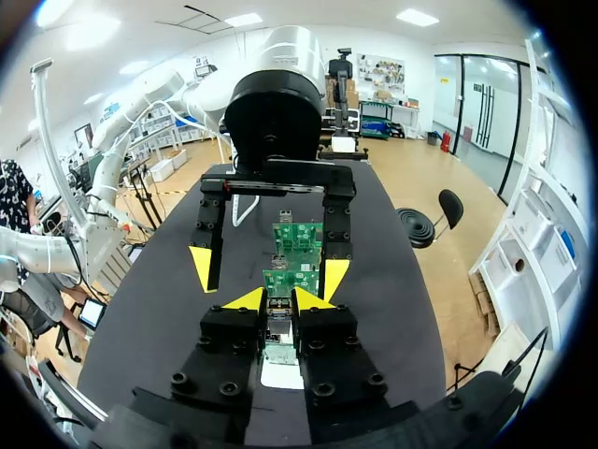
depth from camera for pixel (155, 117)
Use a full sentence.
The range from the camera to pixel (155, 117) is 3.774 metres.
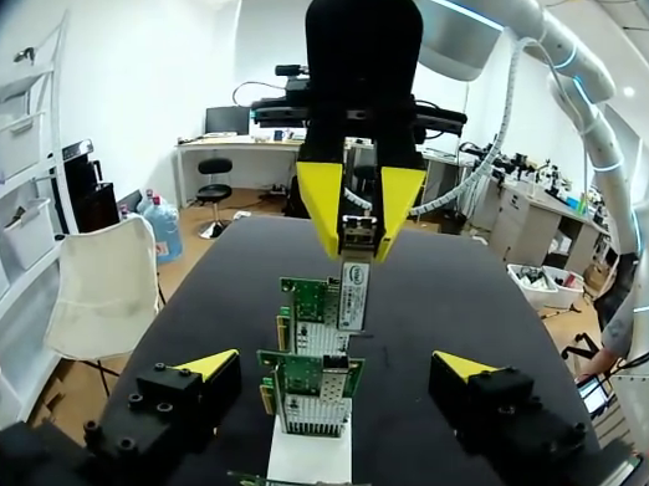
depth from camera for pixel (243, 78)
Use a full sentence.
The range from the camera to pixel (243, 78) is 2.516 metres.
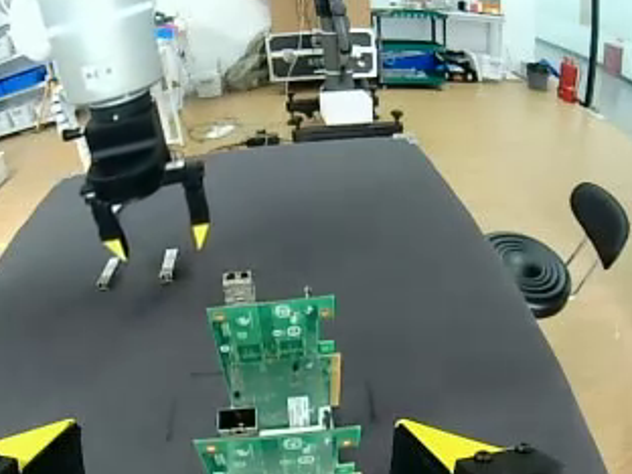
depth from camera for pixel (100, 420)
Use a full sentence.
The range from the camera to pixel (100, 420) is 0.305 metres.
